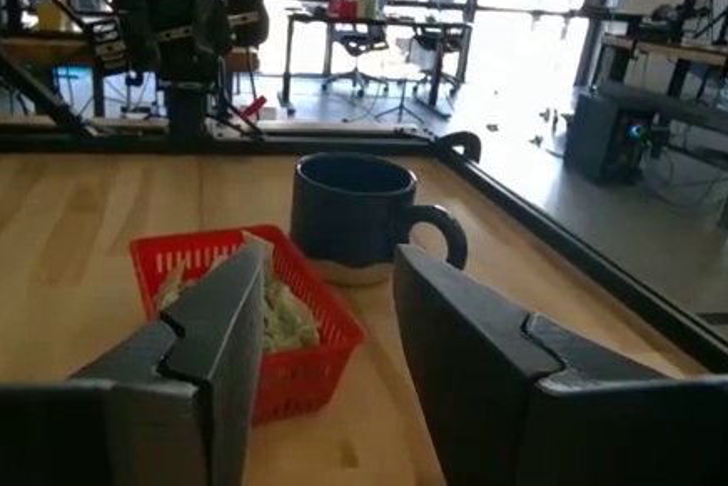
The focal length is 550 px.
Query: What's the sideways correction so the jaws line up with the red basket at column 301, row 371? Give it in millimetres. Roughly is fine.
Result: 4mm to the left
Query: hmm, the dark blue mug at column 356, row 212... left of my hand or right?
Result: right
Query: If we only count the gripper's forward direction, how far is the red basket at column 301, row 371 from the fingertips? Give it in millimetres. Roughly is fine.
Result: 146mm
Query: Up-down offset from the TCP line to the red basket at column 301, row 371, per the wrist camera? Give it in millimetres. Roughly is fine.
Result: 145mm down
